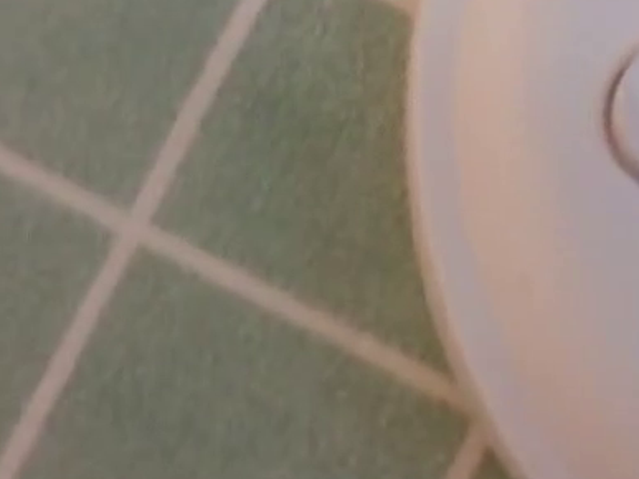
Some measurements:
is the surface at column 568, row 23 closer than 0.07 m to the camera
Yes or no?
no
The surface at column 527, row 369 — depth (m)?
0.146
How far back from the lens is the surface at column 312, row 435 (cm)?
17.3
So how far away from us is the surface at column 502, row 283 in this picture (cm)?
14.6
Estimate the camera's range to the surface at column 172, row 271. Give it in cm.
17.7
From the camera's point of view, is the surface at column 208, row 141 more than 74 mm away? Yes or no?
yes
